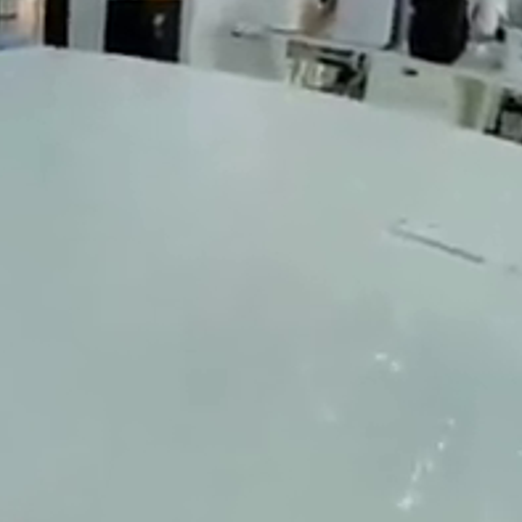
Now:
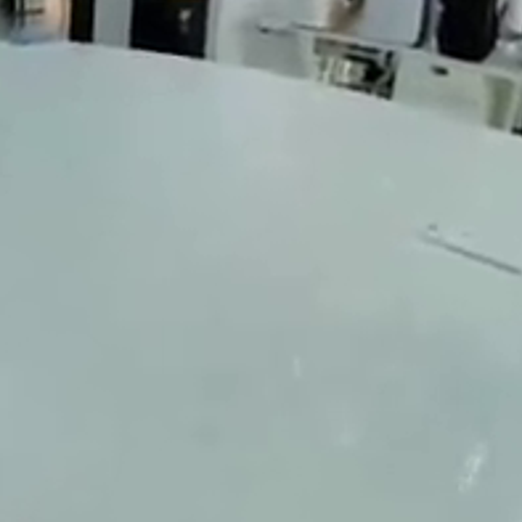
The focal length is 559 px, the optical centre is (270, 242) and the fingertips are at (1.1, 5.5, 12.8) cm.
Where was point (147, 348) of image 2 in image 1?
[132, 337]
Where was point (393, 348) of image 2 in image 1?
[369, 337]
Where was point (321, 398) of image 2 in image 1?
[302, 387]
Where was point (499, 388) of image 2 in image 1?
[470, 374]
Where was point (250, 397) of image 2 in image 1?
[233, 385]
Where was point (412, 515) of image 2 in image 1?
[393, 500]
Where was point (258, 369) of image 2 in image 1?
[240, 359]
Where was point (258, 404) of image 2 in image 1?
[241, 392]
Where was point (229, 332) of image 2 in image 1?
[210, 323]
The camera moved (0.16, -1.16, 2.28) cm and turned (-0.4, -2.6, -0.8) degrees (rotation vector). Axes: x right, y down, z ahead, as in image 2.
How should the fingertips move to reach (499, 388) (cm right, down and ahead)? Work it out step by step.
In image 1: (470, 374)
Lens distortion: too large to triangulate
Depth ~ 34.5 cm
Right of the camera ~ 15.4 cm
Down from the camera ~ 9.8 cm
Offset = (right, down, depth) - fingertips = (15.4, 9.8, 34.5) - (1.1, 5.5, 12.8) = (14.3, 4.3, 21.7) cm
Between the fingers? no
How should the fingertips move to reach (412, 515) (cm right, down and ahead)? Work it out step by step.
In image 1: (393, 500)
Lens distortion: too large to triangulate
Depth ~ 24.8 cm
Right of the camera ~ 7.0 cm
Down from the camera ~ 13.6 cm
Offset = (right, down, depth) - fingertips = (7.0, 13.6, 24.8) - (1.1, 5.5, 12.8) = (5.9, 8.1, 12.0) cm
Between the fingers? no
